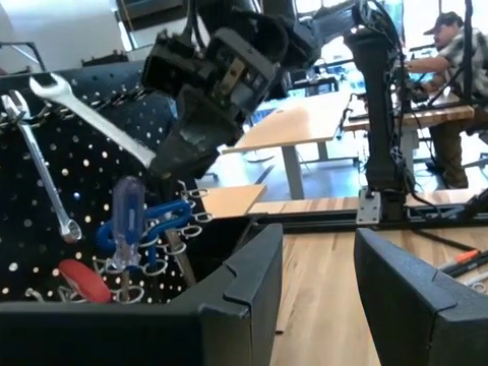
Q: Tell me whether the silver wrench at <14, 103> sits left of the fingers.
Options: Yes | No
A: Yes
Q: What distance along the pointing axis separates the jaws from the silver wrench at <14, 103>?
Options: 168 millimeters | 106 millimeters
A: 168 millimeters
